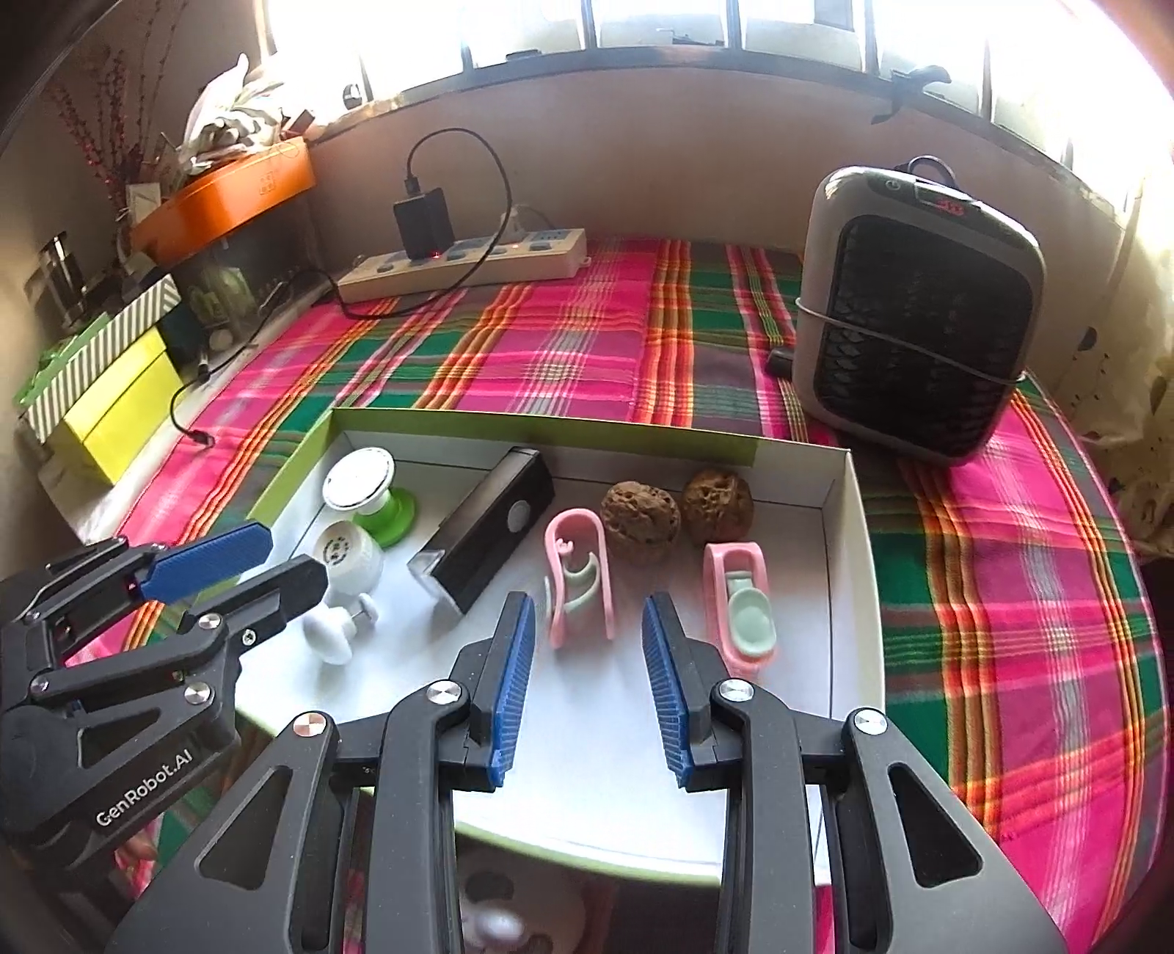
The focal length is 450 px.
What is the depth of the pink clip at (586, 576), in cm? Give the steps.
Real size ≈ 2.1 cm
Edge pixels: (546, 580), (609, 575)
Apparent size = √((609 − 546)² + (580 − 575)²) = 63 px
Distance = focal length × real size / apparent size = 450 × 2.1 / 63 = 15.0 cm
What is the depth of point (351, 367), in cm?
30.0
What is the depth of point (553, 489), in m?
0.19
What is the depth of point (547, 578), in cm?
15.3
